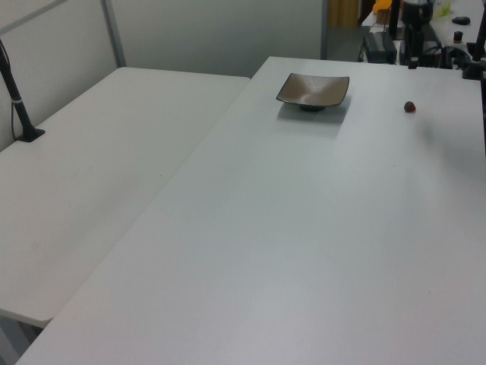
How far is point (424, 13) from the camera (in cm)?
119.1
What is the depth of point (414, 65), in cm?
125.5
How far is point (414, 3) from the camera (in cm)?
118.8
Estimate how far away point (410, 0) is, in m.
1.179
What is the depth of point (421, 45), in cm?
120.5
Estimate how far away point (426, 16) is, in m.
1.198
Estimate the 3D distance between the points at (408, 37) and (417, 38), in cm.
4.5
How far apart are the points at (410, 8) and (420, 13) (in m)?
0.028
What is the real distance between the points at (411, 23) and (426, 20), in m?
0.038
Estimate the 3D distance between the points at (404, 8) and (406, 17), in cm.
2.2
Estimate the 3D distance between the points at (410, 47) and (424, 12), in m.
0.092
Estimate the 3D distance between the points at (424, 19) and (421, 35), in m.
0.046
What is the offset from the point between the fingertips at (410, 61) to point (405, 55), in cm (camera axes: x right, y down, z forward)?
-0.1, -2.8, 3.3
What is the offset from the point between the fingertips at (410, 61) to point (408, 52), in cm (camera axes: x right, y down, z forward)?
0.3, -3.6, 2.7
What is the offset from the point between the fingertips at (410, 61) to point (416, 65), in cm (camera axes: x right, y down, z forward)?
0.0, 2.2, -4.6
